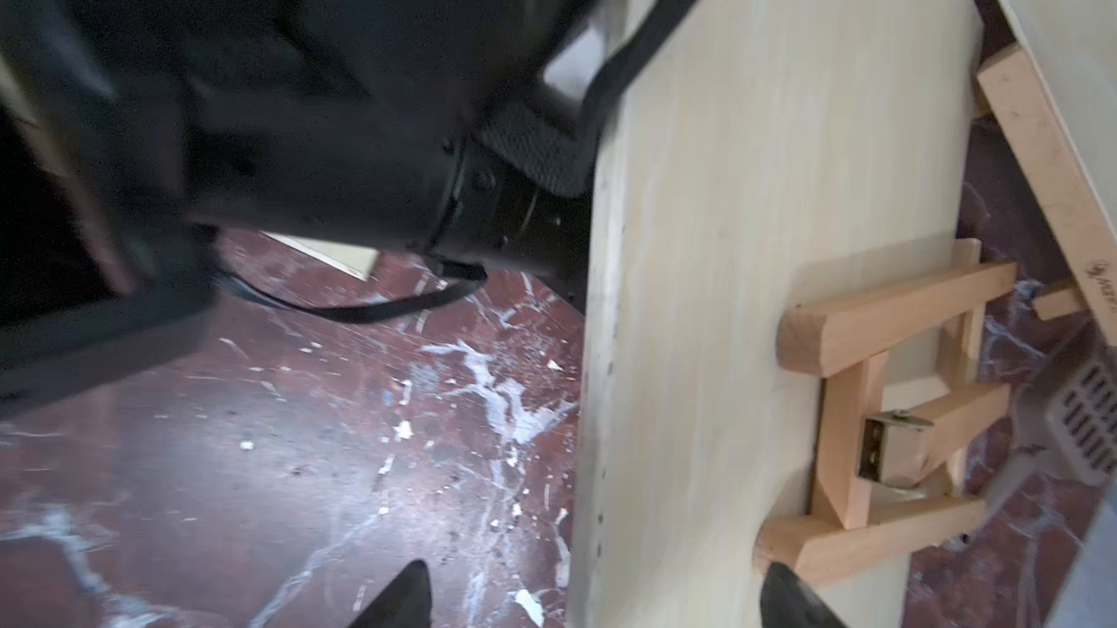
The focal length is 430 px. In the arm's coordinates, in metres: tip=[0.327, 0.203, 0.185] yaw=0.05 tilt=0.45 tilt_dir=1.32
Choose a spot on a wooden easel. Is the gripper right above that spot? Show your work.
Wooden easel: pixel (841, 335)
Spot straight below the gripper: (595, 577)
Gap right in the image ≈ 0.082 m
Gap up in the image ≈ 0.050 m
Image right, in the arm's axes = (cos(yaw), sin(yaw)) = (cos(0.05), sin(0.05)) = (0.999, 0.050)
Image up, in the arm's axes = (-sin(yaw), cos(yaw)) = (-0.050, 0.999)
Move = gap right × image right + gap up × image up = 0.082 × (0.999, 0.050) + 0.050 × (-0.050, 0.999) = (0.079, 0.054) m
Goal = tip + move = (0.327, 0.203) + (0.079, 0.054) = (0.406, 0.257) m
Distance to move = √(0.079² + 0.054²) = 0.096 m
Lined up (within 0.02 m)? 0.096 ≥ 0.02, so no
